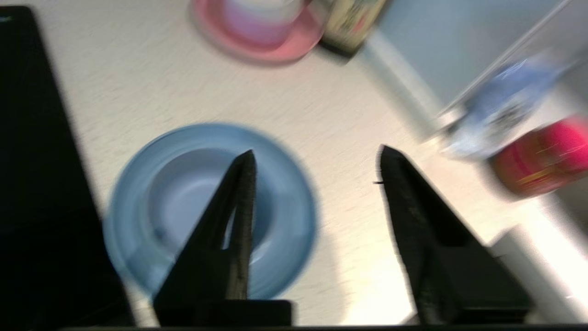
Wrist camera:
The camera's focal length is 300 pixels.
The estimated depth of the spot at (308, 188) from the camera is 32.6 centimetres.
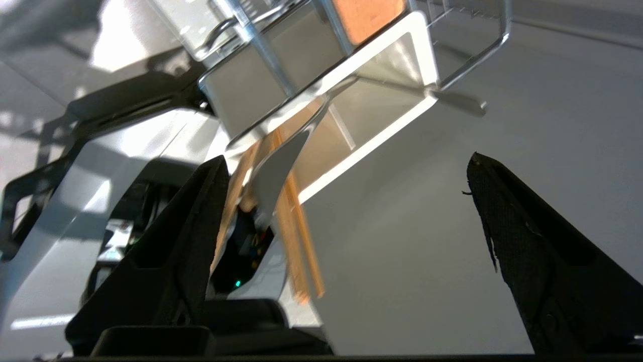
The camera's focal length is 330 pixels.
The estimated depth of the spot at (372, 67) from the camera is 26.4 centimetres.
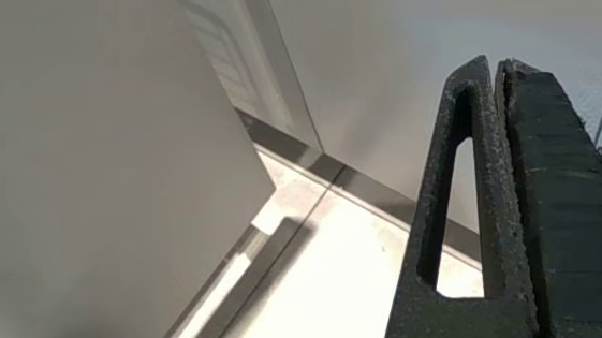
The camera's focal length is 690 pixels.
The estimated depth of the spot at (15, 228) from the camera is 59.5 centimetres.
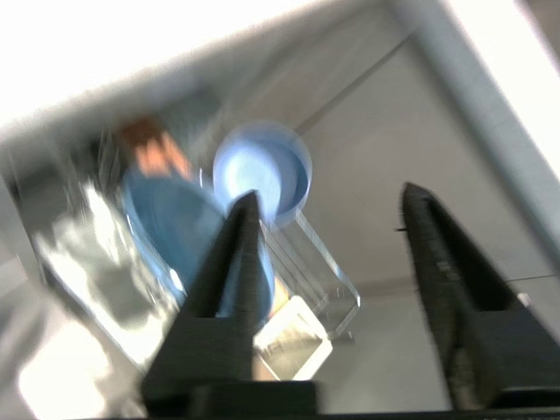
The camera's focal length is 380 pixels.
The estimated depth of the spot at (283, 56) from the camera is 48.6 centimetres.
